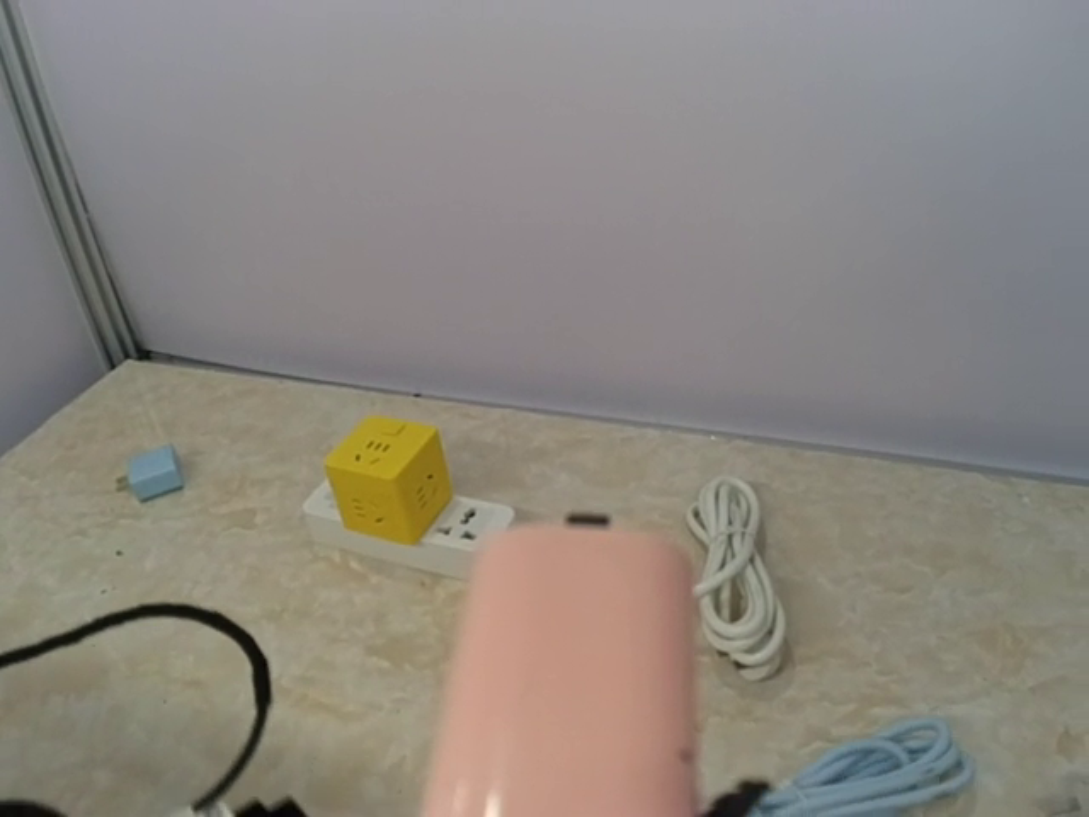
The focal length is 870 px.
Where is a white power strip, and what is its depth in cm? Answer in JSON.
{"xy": [448, 545], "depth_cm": 57.3}
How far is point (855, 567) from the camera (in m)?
0.550
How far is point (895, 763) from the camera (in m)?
0.408
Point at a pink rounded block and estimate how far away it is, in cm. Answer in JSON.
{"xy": [569, 715], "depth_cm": 7.9}
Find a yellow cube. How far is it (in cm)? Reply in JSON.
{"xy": [387, 472], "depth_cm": 54.5}
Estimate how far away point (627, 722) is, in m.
0.079
